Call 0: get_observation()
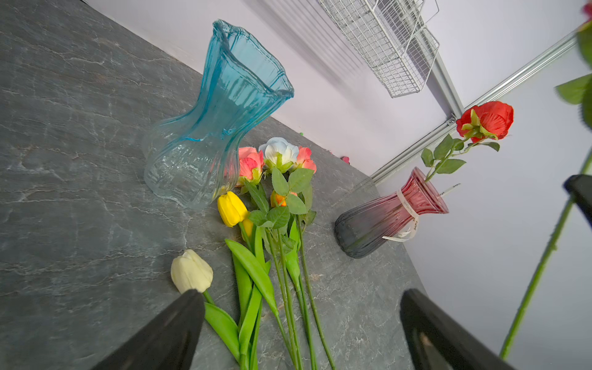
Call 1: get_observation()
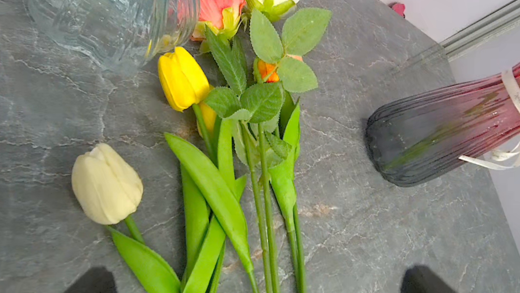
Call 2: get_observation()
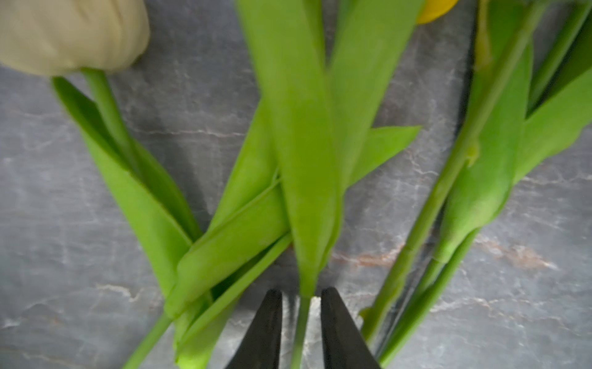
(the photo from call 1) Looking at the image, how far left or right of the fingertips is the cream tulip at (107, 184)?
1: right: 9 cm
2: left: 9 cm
2: left: 9 cm
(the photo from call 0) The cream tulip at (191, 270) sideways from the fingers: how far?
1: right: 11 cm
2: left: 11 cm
2: left: 11 cm
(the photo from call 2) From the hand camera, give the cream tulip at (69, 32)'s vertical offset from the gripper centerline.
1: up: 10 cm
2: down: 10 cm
1: up: 10 cm
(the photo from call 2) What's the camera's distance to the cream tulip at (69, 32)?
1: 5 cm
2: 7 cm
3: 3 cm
1: 5 cm
